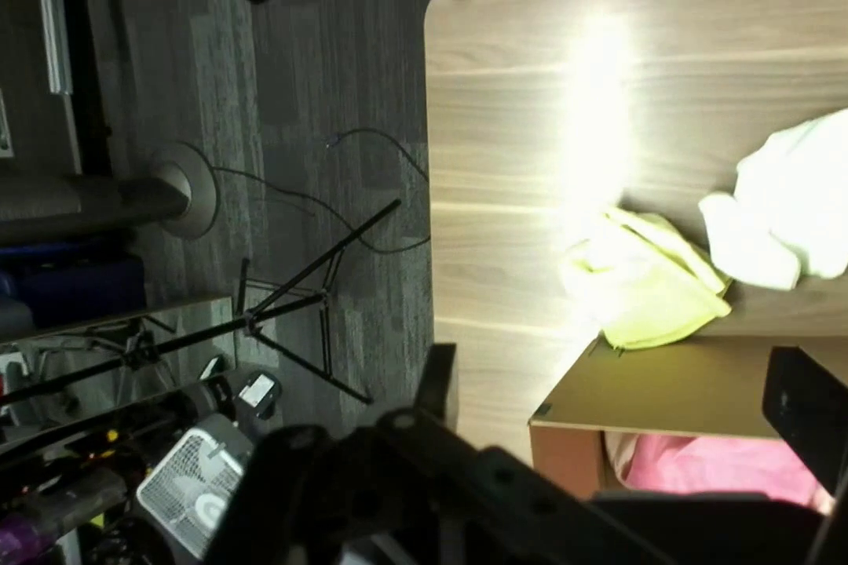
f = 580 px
Query: What distance separates the yellow towel @ x=640, y=277 from the pink towel @ x=681, y=465? In metres, please.
Result: 0.225
Query: How broad is the yellow towel @ x=640, y=277? In metres, please.
Result: 0.164
Query: How much distance separates the camera from the yellow towel @ x=640, y=277? In metres, please.
Result: 0.673
Query: Report the depth value at the pink towel @ x=681, y=465. In metres, please.
Result: 0.672
